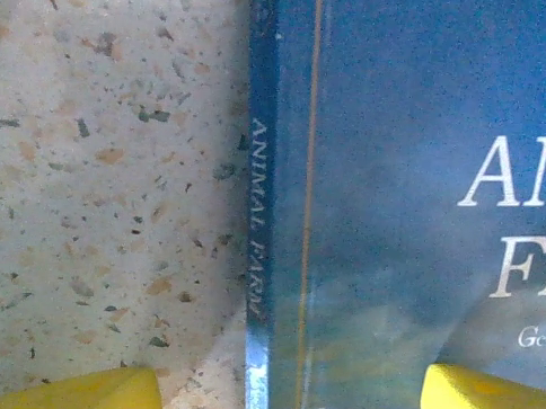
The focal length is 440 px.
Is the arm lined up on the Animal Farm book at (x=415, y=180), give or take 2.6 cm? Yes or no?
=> no
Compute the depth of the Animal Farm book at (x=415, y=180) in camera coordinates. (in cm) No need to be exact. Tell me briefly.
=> It's roughly 7 cm from the lens.
